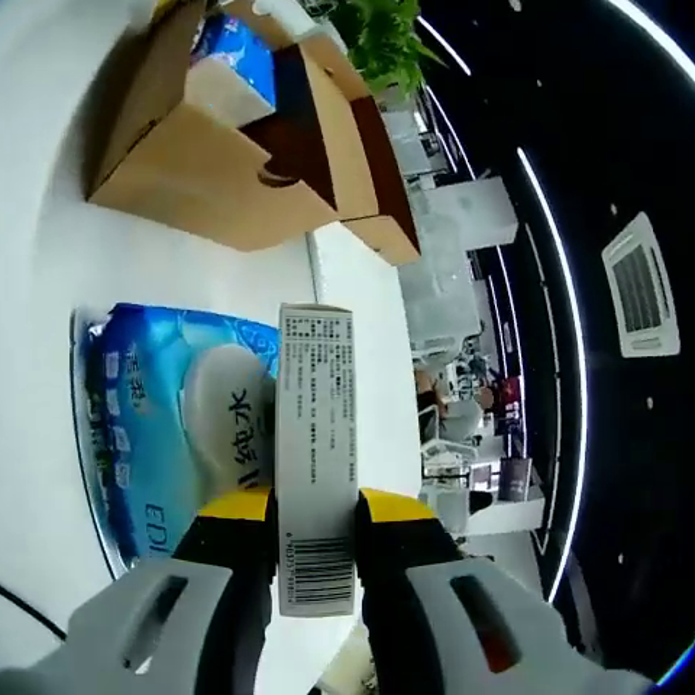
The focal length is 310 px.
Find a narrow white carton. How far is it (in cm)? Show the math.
Location: (316, 398)
Endpoints: (275, 461), (355, 461)
Apparent span = 355 - 275 = 80 px
Actual span ≈ 2.6 cm
Depth = focal length · actual span / apparent span = 310 · 2.6 / 80 = 10.1 cm
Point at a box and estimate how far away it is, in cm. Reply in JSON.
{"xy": [313, 165], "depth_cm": 22.6}
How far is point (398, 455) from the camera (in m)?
0.63
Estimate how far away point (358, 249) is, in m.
0.57
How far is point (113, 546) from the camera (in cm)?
11.6
